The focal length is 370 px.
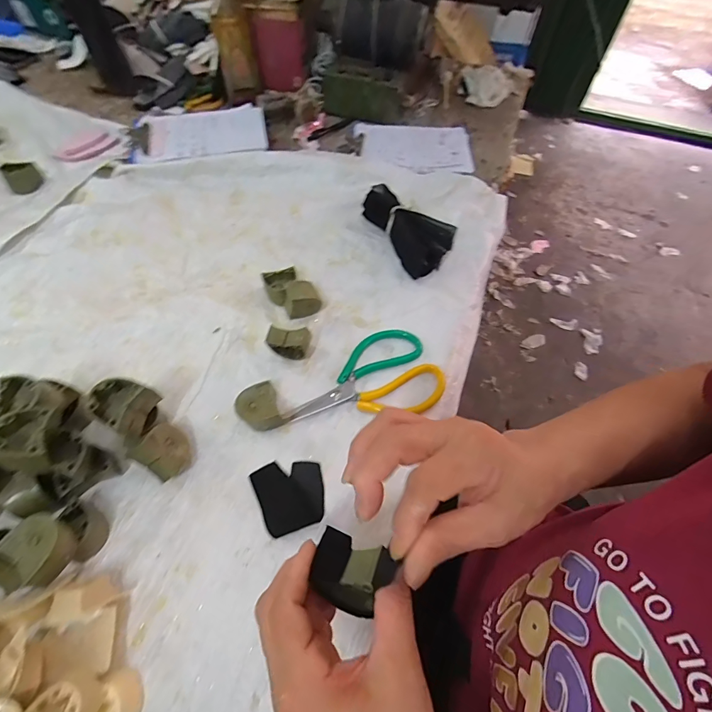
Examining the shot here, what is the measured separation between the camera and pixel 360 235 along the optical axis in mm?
554

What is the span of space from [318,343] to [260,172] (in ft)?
1.098

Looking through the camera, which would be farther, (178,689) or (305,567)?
(178,689)

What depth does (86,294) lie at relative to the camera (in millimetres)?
474

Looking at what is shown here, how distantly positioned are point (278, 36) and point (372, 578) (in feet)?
2.866

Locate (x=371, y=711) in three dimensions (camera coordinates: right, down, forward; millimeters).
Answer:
(7, 171, 180)

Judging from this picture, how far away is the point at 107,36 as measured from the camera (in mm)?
717

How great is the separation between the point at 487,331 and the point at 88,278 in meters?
1.157

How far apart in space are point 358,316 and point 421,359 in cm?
9.7

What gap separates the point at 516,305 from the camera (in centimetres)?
138.5

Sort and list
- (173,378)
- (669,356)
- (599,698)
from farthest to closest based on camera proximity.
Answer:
(669,356)
(173,378)
(599,698)

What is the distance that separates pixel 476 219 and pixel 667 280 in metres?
1.395

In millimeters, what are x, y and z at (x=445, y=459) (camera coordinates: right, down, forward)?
(49, 56, 203)

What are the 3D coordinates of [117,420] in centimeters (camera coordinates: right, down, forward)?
(-20.4, 5.5, 32.0)

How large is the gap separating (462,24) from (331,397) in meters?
1.810

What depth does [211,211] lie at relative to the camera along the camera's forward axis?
1.878 feet

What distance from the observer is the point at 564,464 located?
0.809ft

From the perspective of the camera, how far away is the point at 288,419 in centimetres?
40.2

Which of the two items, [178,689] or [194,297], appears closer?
[178,689]

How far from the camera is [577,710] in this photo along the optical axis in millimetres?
175

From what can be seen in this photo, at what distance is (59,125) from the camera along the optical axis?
0.677 m

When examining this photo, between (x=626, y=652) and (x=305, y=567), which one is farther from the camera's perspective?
(x=305, y=567)

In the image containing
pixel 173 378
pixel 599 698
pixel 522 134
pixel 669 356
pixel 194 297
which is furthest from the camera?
pixel 522 134
